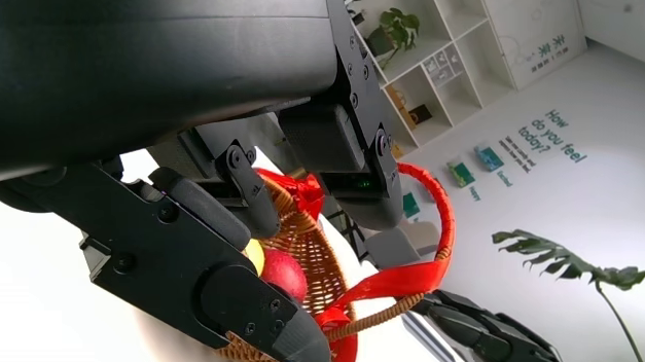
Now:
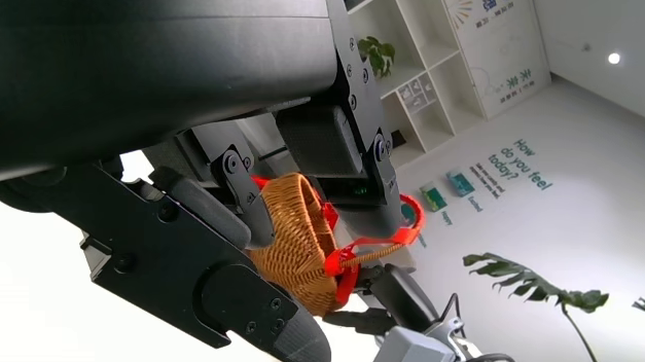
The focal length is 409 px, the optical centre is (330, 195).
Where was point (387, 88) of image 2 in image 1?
[411, 62]
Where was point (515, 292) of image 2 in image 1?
[547, 270]
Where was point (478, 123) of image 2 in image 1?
[508, 95]
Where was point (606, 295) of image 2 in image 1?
[643, 272]
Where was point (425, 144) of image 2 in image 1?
[451, 118]
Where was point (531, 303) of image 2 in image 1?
[563, 281]
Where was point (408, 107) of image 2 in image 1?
[434, 80]
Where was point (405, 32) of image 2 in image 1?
[430, 1]
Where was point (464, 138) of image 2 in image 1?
[493, 110]
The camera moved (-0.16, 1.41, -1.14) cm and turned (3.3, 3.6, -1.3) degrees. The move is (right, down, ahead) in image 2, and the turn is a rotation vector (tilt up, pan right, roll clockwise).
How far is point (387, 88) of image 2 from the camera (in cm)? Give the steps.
Match in image 1: (411, 62)
Lens distortion: small
With the camera's turn undone = (411, 62) rotated by (-3.3, -3.6, 1.3) degrees = (386, 90)
Disparity in y = 90 − 88 = 2 px, too small to triangulate
Depth by eye ≈ 403.1 cm
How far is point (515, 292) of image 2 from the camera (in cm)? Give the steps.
Match in image 1: (547, 270)
Lens distortion: small
With the camera's turn undone = (547, 270) rotated by (-3.3, -3.6, 1.3) degrees = (516, 297)
Disparity in y = 297 − 292 = 5 px, too small to triangulate
Depth by eye ≈ 173.5 cm
